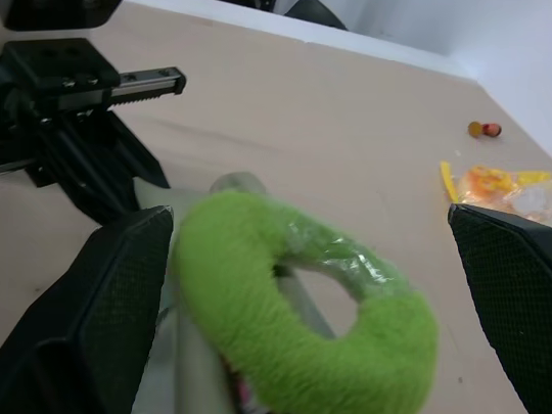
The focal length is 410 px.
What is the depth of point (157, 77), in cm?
17.9
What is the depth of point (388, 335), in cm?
9.2
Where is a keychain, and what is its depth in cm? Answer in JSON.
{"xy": [299, 331], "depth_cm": 9.0}
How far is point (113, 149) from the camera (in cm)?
15.6
